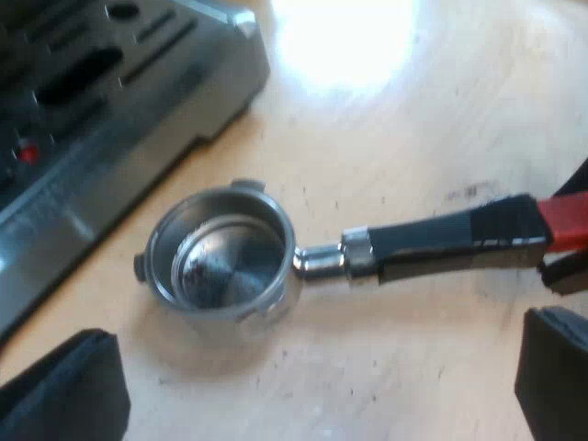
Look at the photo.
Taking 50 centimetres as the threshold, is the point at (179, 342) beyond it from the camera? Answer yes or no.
no
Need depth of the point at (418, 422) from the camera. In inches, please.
10.3 inches.
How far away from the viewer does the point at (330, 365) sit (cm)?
I'd estimate 27.3 centimetres.
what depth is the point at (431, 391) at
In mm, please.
Approximately 271 millimetres.
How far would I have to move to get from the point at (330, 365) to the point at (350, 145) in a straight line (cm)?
They're about 15.0 centimetres apart.
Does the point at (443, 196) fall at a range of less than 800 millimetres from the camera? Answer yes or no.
yes
